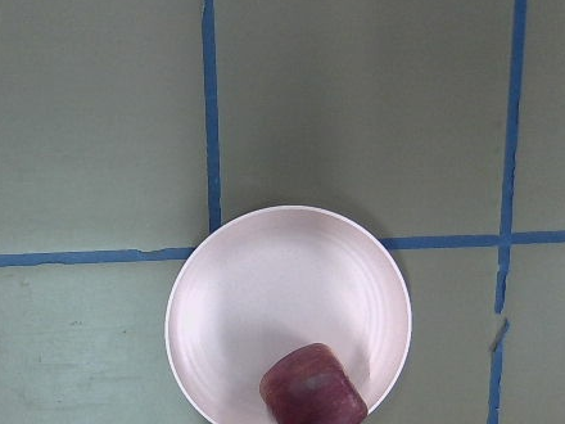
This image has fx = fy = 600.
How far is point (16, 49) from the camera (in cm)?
45.2
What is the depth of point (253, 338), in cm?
50.0
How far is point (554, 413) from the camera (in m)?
0.527
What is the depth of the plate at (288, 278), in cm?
47.4
